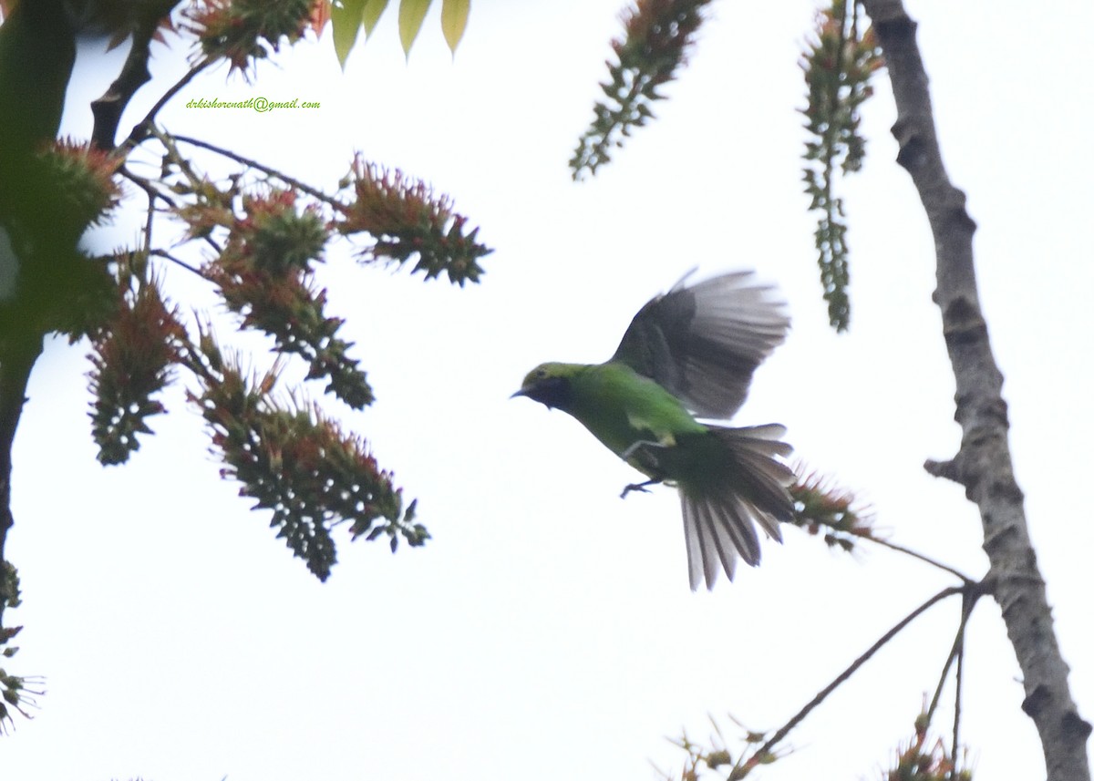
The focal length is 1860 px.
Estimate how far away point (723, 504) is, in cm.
111.3
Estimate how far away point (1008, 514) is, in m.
0.623
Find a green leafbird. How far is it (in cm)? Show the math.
Position in the image: (671, 400)
Edges: (651, 300), (732, 578)
Size in the image = √((732 - 651)² + (578 - 300)²) = 290 px
Physical size ≈ 17.3 cm
Distance from the camera = focal length × physical size / size in the image = 1860 × 17.3 / 290 = 111.0 cm
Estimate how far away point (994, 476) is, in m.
0.628
